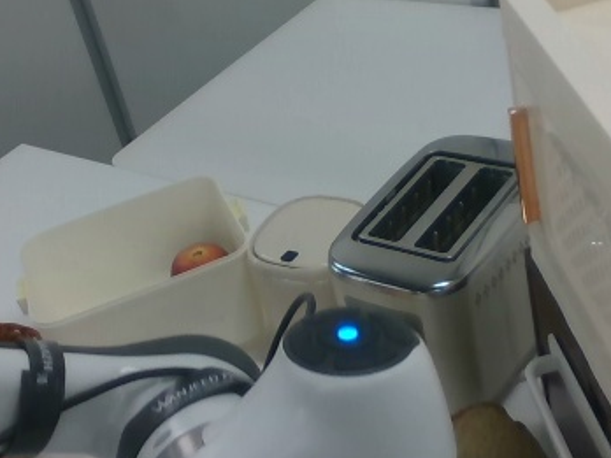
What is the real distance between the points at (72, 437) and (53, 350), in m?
0.05
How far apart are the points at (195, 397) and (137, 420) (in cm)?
3.7
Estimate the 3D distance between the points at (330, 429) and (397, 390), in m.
0.04
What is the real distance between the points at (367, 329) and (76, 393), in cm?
17.0
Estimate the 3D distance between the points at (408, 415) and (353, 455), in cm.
3.4
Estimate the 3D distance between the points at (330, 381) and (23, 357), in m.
0.17
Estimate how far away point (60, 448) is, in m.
0.61
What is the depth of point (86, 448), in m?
0.62
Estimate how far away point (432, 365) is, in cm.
55.7
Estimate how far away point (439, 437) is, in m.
0.56
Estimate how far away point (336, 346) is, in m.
0.55
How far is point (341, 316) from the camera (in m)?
0.57
